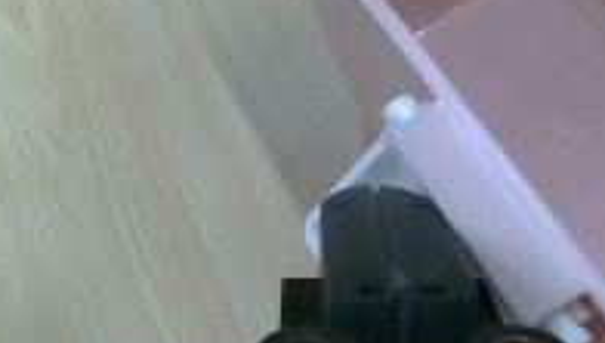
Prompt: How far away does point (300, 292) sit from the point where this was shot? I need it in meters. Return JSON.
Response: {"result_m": 0.09}

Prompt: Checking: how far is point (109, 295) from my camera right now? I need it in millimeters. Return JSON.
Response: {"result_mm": 240}

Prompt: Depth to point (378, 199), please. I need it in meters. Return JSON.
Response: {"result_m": 0.11}

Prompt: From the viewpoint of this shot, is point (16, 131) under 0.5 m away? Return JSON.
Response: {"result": true}

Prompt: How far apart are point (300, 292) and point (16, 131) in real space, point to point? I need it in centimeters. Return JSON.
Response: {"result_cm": 23}

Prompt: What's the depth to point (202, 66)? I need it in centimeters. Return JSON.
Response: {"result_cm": 27}

